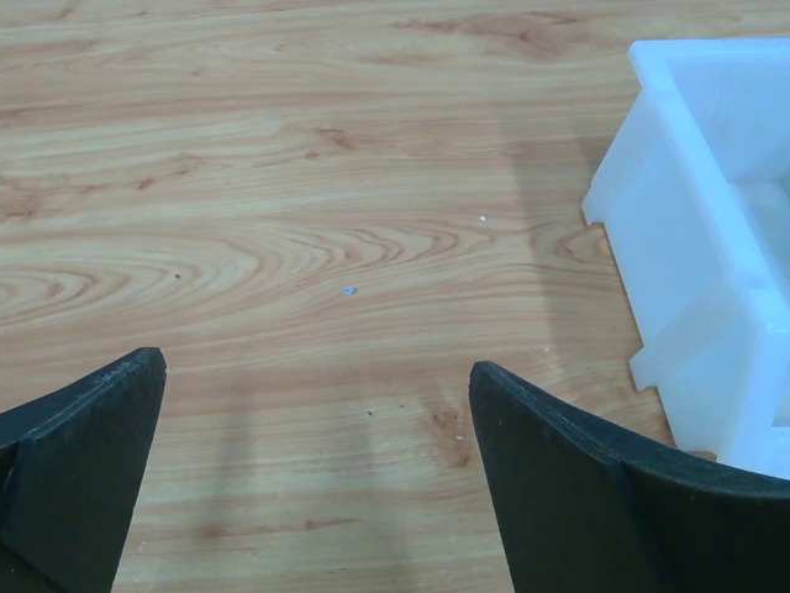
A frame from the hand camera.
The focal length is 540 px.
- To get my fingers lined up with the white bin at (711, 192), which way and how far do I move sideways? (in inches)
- Approximately 5.3 inches to the right.
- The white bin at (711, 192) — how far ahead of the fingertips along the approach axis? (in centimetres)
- Roughly 6.7 centimetres ahead of the tips.
